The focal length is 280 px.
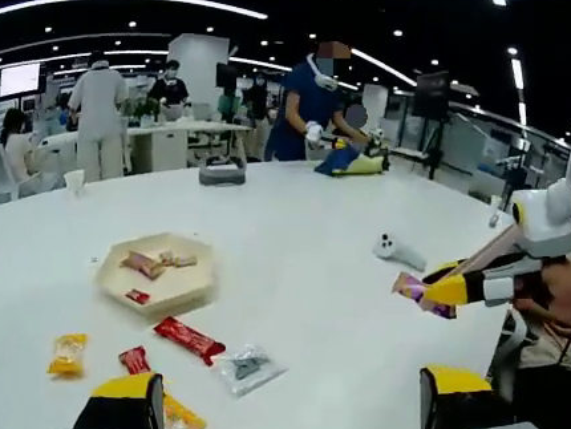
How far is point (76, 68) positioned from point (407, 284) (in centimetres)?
690.9

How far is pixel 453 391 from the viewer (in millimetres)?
73

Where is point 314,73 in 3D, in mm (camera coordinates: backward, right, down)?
(-1479, 162, -816)

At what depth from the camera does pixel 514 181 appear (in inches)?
151.66

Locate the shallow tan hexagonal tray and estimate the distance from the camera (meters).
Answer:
[154,272], 0.429 meters

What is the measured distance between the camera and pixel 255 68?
5.80m

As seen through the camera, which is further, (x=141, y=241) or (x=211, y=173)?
(x=211, y=173)

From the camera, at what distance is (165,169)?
274.6 centimetres

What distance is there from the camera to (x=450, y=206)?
1175mm

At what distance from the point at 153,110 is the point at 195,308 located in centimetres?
313.7

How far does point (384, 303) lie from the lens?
1.486 ft

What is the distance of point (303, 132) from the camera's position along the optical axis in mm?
1531

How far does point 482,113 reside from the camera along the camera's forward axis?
471.8cm

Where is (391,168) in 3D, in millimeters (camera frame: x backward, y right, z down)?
(-1890, 746, -341)

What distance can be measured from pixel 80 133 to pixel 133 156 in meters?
1.07

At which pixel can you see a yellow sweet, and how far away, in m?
[65, 352], 0.232 m

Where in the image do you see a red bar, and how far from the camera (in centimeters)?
[185, 338], 31.3 centimeters

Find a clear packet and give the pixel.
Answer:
(246, 367)

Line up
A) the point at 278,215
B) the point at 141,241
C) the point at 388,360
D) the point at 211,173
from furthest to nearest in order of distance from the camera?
the point at 211,173, the point at 278,215, the point at 141,241, the point at 388,360

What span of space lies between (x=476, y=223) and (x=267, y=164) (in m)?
1.00

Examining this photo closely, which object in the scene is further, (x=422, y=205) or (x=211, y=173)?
(x=422, y=205)
